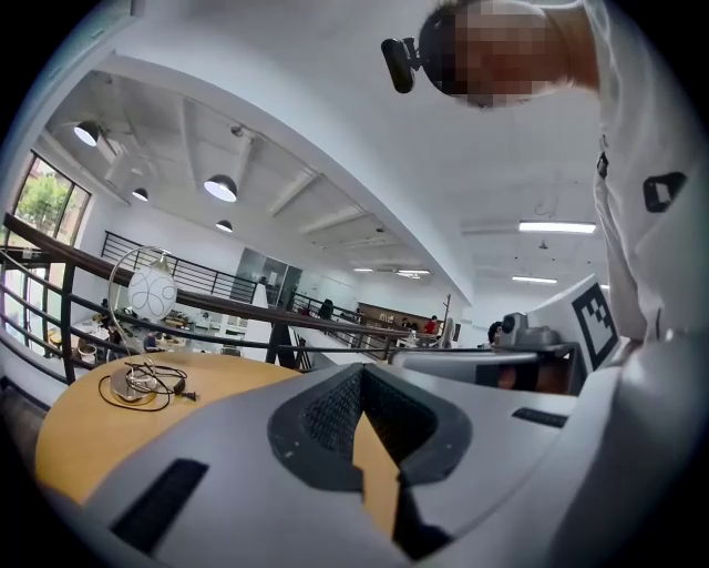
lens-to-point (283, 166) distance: 3.10 metres
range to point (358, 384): 0.10 metres
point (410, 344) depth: 1.36 metres
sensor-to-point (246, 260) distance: 5.02 metres
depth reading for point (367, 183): 1.39 metres
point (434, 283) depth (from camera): 5.87 metres
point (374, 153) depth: 1.44 metres
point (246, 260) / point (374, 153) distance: 5.40 metres
